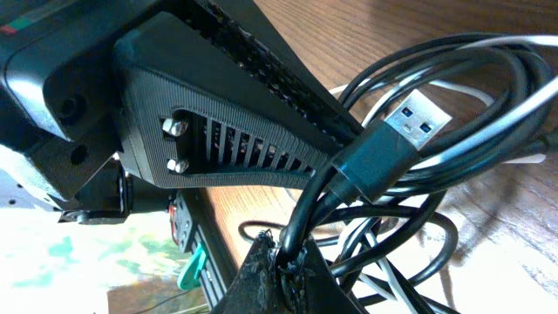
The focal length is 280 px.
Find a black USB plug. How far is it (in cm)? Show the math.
Pixel: (380, 156)
Edges: (337, 196), (433, 104)
Apparent size = sqrt((433 - 337)^2 + (196 - 104)^2) = 133 px
Actual size ≈ 4.0 cm
Distance from the camera = focal length * actual size / apparent size = 280 * 4.0 / 133 = 8.4 cm
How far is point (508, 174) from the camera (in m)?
0.123
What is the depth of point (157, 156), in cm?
9.4
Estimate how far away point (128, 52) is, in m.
0.067
